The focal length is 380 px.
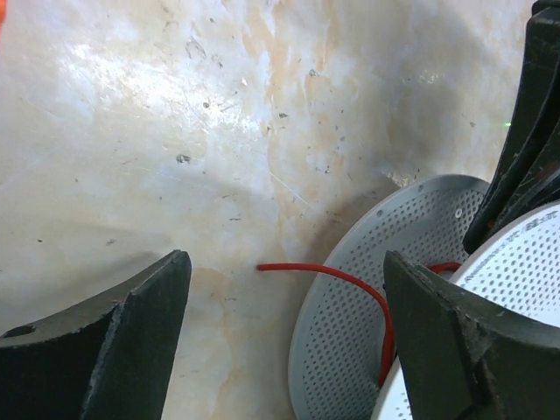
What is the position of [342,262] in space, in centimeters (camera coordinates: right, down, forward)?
(3.3, 2.7, 19.8)

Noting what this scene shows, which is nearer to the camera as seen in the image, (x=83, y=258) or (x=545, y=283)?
(x=83, y=258)

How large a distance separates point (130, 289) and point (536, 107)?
0.193m

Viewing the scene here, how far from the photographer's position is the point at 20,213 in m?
0.130

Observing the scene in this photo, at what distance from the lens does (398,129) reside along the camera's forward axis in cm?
24.1

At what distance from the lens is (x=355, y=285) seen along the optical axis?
208 millimetres

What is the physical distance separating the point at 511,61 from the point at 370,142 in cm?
19.0

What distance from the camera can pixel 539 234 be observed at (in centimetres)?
15.9

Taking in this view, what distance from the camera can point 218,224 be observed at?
175 mm

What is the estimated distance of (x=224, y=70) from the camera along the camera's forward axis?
167 millimetres

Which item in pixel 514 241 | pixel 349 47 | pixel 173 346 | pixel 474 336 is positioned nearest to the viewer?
pixel 474 336

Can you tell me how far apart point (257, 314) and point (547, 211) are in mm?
141

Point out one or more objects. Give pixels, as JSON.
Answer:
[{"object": "thin red cable", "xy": [345, 276]}]

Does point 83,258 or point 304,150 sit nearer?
point 83,258

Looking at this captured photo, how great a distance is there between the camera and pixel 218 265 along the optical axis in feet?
0.582

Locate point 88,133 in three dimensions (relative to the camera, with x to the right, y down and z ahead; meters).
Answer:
(-0.070, -0.028, 0.140)

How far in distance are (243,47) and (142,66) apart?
48 millimetres

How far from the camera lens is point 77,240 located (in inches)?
5.57
